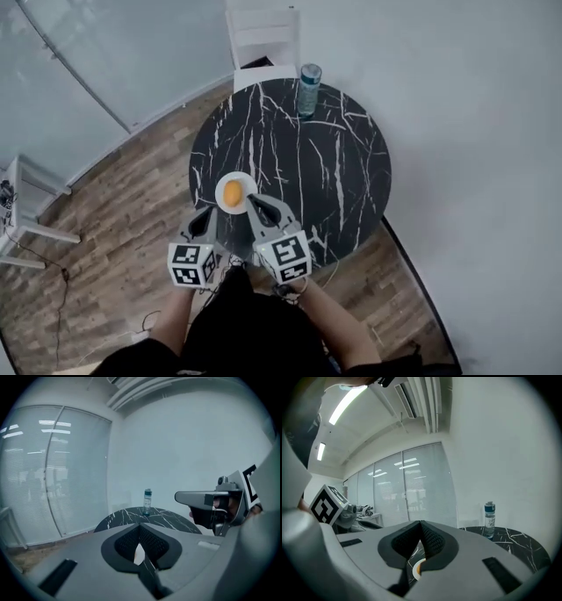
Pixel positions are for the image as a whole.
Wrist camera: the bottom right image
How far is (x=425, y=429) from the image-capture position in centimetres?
162.2

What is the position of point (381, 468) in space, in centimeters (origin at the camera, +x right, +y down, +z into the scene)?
(-125.1, -59.4, 178.8)

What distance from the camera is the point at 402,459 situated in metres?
1.667

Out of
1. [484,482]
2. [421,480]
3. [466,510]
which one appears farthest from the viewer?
[421,480]

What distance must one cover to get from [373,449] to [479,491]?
10.920ft

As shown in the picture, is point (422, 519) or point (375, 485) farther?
point (375, 485)

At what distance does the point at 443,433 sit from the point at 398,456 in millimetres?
1427

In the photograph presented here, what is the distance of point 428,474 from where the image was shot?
1496 mm

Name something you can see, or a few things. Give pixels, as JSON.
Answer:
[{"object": "food", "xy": [418, 569]}]

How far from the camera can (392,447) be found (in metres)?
1.769

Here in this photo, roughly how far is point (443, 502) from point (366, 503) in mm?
2359

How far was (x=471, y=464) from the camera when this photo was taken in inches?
33.81

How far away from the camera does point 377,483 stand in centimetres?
176.2

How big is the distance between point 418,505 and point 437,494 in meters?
0.515

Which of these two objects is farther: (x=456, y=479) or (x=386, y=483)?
(x=386, y=483)

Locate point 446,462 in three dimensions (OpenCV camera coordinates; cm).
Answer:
(55.2, -58.7, 144.0)

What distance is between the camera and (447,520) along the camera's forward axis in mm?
1306

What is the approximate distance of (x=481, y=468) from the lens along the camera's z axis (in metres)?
0.670
